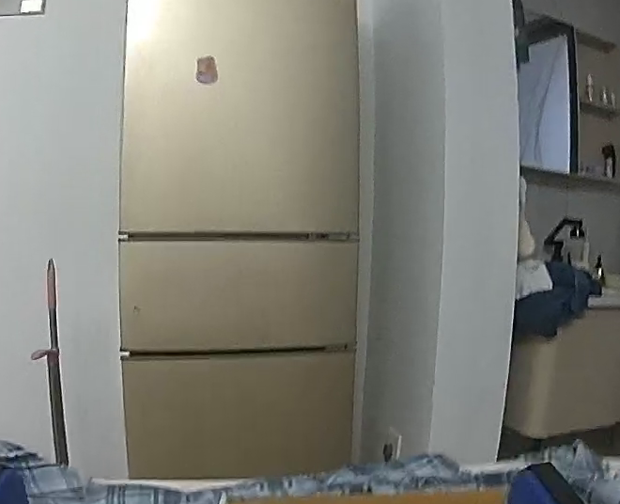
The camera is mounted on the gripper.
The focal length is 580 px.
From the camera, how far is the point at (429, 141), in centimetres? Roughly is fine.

151cm

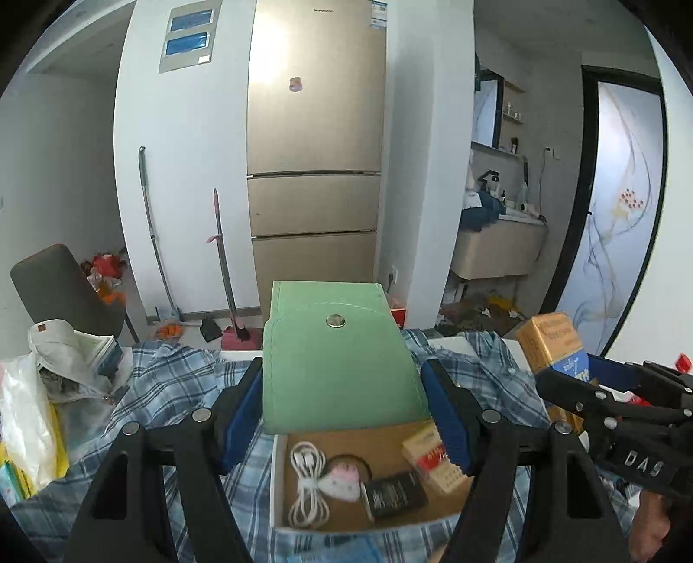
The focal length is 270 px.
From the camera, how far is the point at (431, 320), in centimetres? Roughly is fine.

159cm

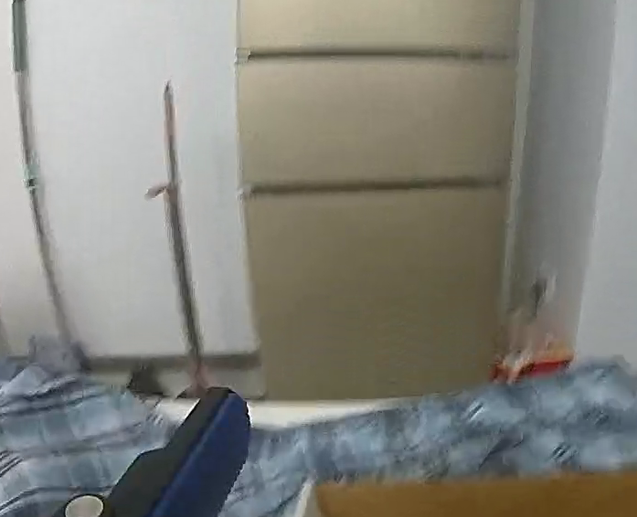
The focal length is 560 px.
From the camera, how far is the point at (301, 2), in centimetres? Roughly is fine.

92cm

